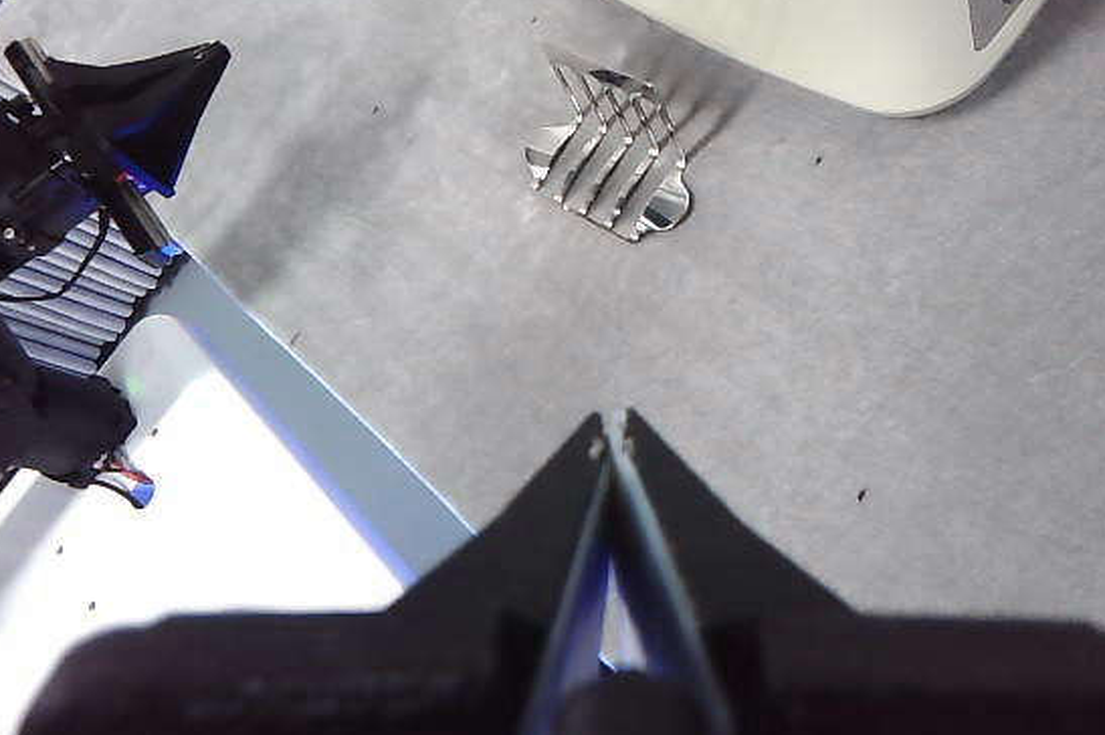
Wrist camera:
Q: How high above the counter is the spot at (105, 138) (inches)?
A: 5.2 inches
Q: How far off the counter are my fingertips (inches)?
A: 11.8 inches
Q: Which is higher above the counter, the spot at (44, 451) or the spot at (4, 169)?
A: the spot at (4, 169)
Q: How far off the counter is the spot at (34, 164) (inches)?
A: 5.9 inches
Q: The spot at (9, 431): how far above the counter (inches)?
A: 2.8 inches
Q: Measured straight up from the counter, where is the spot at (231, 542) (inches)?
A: 0.0 inches
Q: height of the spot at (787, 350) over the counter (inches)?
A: 0.0 inches
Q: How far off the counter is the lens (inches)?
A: 16.3 inches
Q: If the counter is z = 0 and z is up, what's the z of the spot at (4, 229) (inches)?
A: 5.8 inches
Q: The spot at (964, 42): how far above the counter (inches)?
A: 2.4 inches
